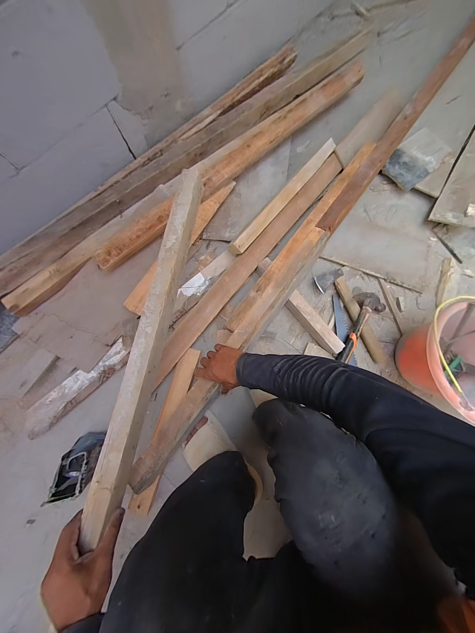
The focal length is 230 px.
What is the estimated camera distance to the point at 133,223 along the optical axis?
2.162ft

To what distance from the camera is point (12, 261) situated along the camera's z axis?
2.010 feet

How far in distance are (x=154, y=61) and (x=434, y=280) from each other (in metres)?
1.031

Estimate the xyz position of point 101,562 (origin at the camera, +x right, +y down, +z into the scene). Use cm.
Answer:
(-21.5, 39.0, 36.7)

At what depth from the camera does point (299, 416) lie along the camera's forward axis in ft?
0.990

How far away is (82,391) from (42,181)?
593 mm

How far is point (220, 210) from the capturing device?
771 mm

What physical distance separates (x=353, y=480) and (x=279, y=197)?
72.0 centimetres

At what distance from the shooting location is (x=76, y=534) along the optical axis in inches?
14.57

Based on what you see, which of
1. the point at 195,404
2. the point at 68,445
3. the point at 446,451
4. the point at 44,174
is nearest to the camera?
the point at 446,451

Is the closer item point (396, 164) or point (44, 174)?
point (44, 174)

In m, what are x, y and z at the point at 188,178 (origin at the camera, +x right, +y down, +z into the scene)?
(-0.106, -0.298, 0.500)

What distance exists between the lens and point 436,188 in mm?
789

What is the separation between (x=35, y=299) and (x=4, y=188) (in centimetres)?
28.4

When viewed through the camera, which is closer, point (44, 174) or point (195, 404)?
point (195, 404)

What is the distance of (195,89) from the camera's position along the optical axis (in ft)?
2.410

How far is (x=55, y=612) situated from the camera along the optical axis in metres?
0.335

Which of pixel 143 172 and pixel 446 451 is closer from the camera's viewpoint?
pixel 446 451

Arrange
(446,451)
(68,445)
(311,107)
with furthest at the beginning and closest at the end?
1. (311,107)
2. (68,445)
3. (446,451)

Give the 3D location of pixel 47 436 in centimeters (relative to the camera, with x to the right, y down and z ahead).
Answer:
(-55.2, 34.9, 67.1)

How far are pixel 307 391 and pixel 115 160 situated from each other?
84.8 cm

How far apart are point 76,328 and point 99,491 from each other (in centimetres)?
43.6

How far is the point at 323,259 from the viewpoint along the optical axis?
75.8cm
